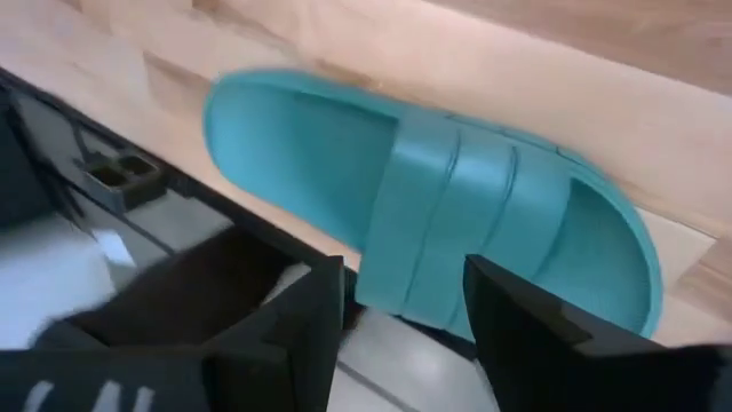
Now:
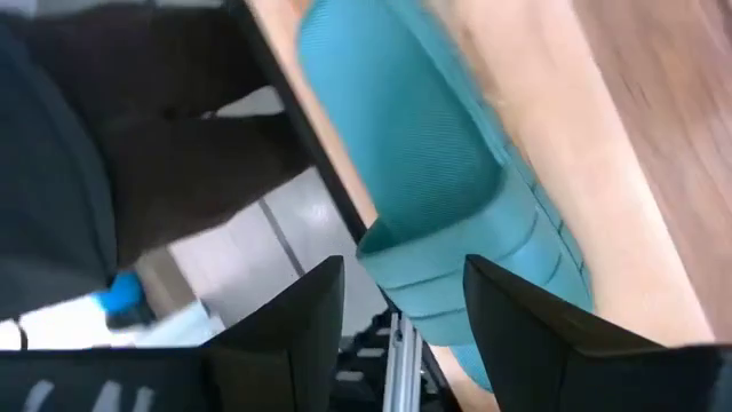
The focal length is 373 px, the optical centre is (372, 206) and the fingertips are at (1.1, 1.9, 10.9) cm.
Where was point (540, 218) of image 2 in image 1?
[466, 131]
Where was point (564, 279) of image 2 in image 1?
[541, 166]
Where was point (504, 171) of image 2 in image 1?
[402, 118]
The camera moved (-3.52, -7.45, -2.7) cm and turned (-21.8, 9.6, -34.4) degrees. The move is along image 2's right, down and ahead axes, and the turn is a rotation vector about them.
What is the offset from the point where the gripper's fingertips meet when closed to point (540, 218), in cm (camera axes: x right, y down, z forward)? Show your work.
In image 1: (466, 131)
Lens distortion: small
Without the rotation = (466, 131) rotated by (21.8, -9.6, 34.4) degrees = (484, 37)
Parallax in y = 37 - 218 = -181 px
Pixels from centre = 37 - 206 = -169 px
Depth = (focal length × move down - pixels from centre × move ahead) / parallax = (373 × (-7.45) - (-169) × (-2.7)) / (-181) = (-2778.85 - 456.3) / (-181) = -3235.15 / (-181) = 17.9 cm
Right of the camera = (x - centre x) × depth / focal length = (540 - 372) × 17.9 / 373 = 8.1 cm
Down from the camera = (y - centre y) × depth / focal length = (218 - 206) × 17.9 / 373 = 0.6 cm
From the fingertips = (right, down, depth) - fingertips = (8.1, 0.6, 17.9) - (1.1, 1.9, 10.9) = (7.0, -1.3, 7.0) cm
Would closing now pinch that exact spot? no
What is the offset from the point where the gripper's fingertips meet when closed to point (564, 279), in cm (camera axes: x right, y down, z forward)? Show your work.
In image 1: (541, 166)
Lens distortion: small
Without the rotation = (541, 166) rotated by (21.8, -9.6, 34.4) degrees = (516, 116)
Parallax in y = 116 - 279 = -163 px
Pixels from centre = 116 - 206 = -90 px
Depth = (focal length × move down - pixels from centre × move ahead) / parallax = (373 × (-7.45) - (-90) × (-2.7)) / (-163) = (-2778.85 - 243) / (-163) = -3021.85 / (-163) = 18.5 cm
Right of the camera = (x - centre x) × depth / focal length = (564 - 372) × 18.5 / 373 = 9.5 cm
Down from the camera = (y - centre y) × depth / focal length = (279 - 206) × 18.5 / 373 = 3.6 cm
From the fingertips = (right, down, depth) - fingertips = (9.5, 3.6, 18.5) - (1.1, 1.9, 10.9) = (8.4, 1.7, 7.6) cm
Would closing now pinch that exact spot? no
